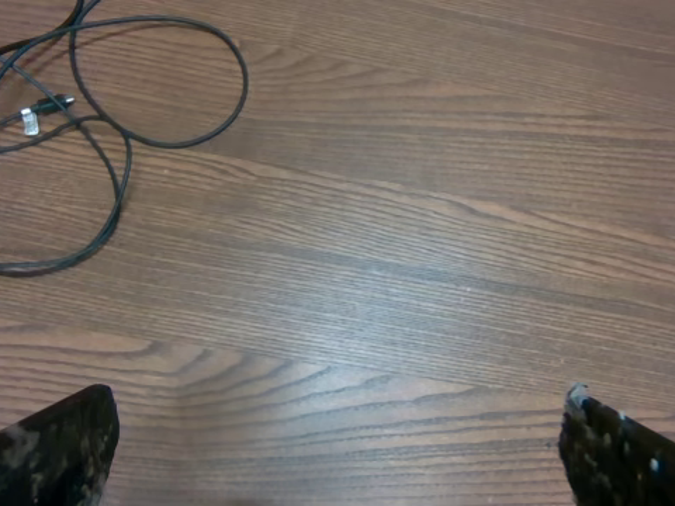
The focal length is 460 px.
Distance of the surface at (290, 62) from the lens? (Unit: inches) No need to be exact. Leave out the unit.
17
Estimate depth: the surface at (276, 309). (Unit: inches) No need to be exact. Leave out the unit.
14
What is the true 3D distance from the surface at (314, 423) to the surface at (33, 83)? (Unit: inches) No need to be exact. Leave out the unit.
15
what is distance of the surface at (416, 464) to the camera
(Unit: inches) No need to be exact. Leave out the unit.
13
Need depth of the surface at (644, 215) from the camera. (Unit: inches) No need to be exact. Leave out the unit.
17
How far back from the lens is the surface at (314, 423)? (Unit: inches) No need to be exact. Leave out the unit.
13
Using depth, how far is the surface at (290, 62) from the surface at (416, 464)? (Unit: inches) No need to be exact. Leave out the unit.
14
Given 40 inches, is the surface at (33, 83) nearer the camera than that?
Yes
